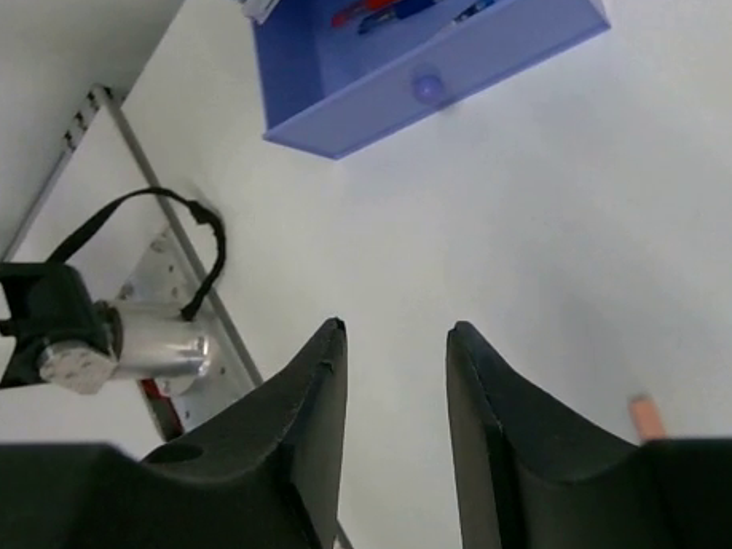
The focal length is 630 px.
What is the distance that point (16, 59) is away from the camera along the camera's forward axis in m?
0.683

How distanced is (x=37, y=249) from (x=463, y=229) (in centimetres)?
58.3

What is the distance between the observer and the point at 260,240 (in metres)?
0.534

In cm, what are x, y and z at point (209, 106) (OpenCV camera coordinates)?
(-14.7, -15.9, 59.4)

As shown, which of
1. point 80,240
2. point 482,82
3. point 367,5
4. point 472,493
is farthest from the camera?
point 80,240

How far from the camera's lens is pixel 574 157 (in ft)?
1.196

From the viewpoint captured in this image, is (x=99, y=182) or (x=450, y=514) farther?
(x=99, y=182)

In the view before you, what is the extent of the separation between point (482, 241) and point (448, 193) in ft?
0.139

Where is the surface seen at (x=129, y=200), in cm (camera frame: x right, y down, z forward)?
(-24.0, -7.6, 65.1)

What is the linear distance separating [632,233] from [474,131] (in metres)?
0.126

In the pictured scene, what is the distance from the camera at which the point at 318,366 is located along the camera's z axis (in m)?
0.113

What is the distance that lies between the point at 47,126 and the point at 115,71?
0.107 meters

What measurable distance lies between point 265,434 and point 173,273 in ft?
1.749

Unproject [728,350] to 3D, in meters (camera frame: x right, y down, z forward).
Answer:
(0.183, 0.039, 0.307)

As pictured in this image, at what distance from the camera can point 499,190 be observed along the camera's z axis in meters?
0.395

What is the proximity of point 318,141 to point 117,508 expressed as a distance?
0.424m

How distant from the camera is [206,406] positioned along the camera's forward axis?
545 mm

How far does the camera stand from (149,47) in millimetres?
743

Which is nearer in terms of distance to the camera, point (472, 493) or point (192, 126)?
point (472, 493)

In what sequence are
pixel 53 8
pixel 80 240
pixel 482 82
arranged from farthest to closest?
pixel 53 8, pixel 80 240, pixel 482 82

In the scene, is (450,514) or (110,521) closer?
(110,521)

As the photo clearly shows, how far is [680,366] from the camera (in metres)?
0.321

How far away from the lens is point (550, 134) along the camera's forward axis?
1.232 feet
